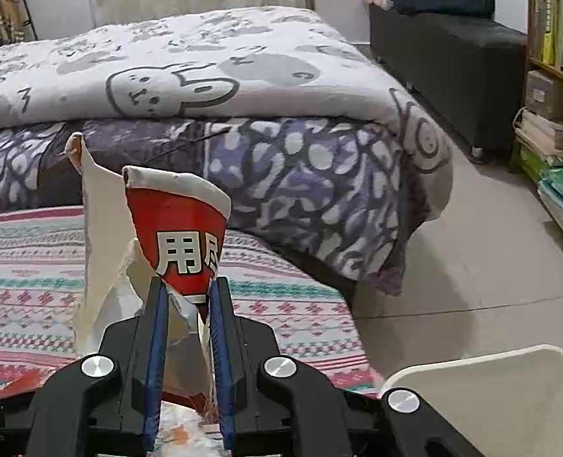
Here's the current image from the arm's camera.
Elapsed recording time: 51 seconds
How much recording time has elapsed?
The elapsed recording time is 51 seconds.

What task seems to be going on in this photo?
Picking up scrap packaging, perhaps to throw away

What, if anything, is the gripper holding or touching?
The gripper is holding a torn, curled piece of red and white paper or card packaging.

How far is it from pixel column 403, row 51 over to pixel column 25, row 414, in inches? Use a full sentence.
The segment joining pixel column 403, row 51 and pixel column 25, row 414 has a length of 75.3 in.

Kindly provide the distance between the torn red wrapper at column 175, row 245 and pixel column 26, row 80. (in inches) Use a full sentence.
The straight-line distance between the torn red wrapper at column 175, row 245 and pixel column 26, row 80 is 29.1 in.

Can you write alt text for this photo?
A black two-fingered gripper holds up torn packaging in a bedroom, with a patterned bed behind it and a pale container at the lower right.

